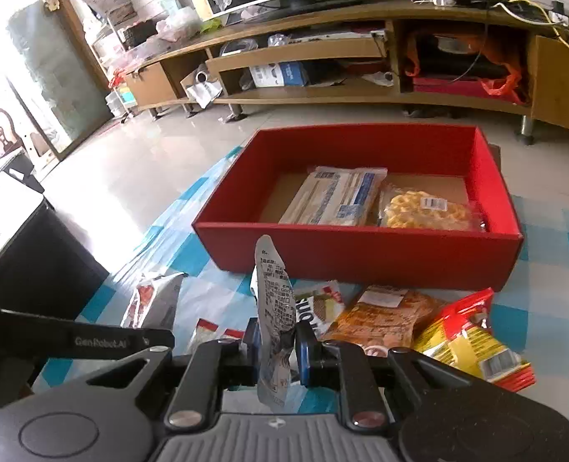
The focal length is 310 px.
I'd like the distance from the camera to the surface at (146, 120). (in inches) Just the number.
71.4

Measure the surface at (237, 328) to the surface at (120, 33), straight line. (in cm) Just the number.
194.0

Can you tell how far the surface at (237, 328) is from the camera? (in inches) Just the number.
10.8

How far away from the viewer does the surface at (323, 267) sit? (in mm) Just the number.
268

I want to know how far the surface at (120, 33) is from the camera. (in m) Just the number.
1.393

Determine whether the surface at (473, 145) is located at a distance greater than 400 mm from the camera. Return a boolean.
false

